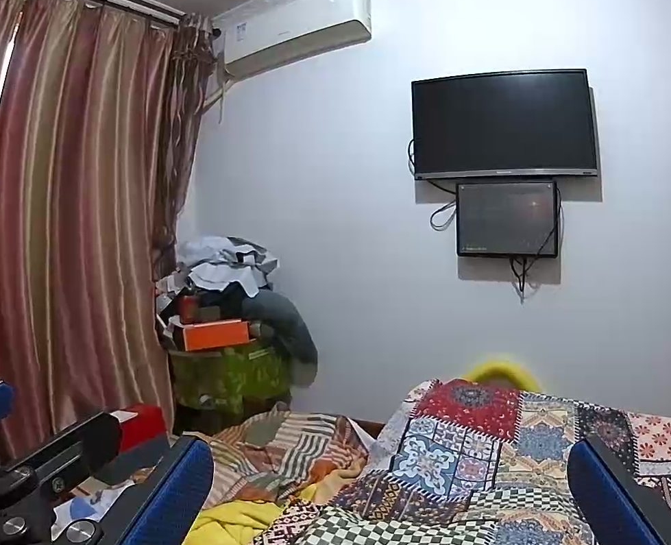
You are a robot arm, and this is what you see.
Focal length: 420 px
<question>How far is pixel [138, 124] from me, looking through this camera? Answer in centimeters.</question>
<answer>198.5 cm.</answer>
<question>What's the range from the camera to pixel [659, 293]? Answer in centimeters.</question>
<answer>126.2 cm.</answer>
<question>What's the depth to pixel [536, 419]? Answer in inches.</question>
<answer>33.6 in.</answer>
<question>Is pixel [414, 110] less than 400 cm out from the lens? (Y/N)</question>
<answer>Y.</answer>
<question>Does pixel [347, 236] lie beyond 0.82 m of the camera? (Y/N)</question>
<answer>Y.</answer>
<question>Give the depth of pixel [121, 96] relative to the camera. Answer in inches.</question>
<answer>74.2 in.</answer>
